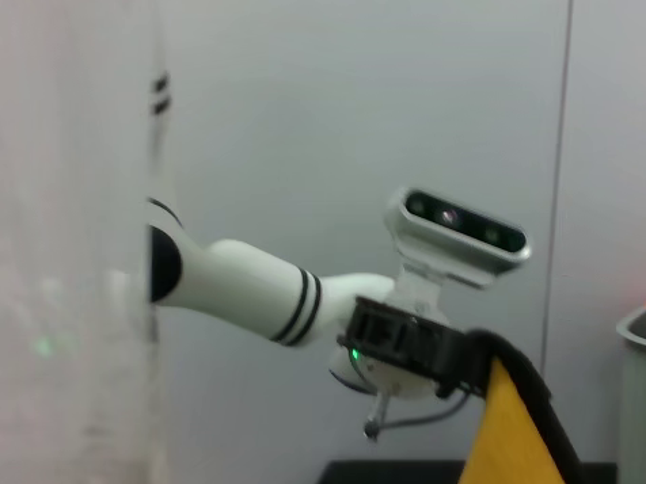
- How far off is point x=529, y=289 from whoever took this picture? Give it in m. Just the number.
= 0.808
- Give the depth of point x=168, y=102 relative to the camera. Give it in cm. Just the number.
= 75.4
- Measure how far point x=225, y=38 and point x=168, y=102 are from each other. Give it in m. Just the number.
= 0.077
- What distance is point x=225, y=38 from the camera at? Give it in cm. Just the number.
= 74.4
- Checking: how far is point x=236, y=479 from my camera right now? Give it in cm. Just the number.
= 84.4
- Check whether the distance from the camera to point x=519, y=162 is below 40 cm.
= no
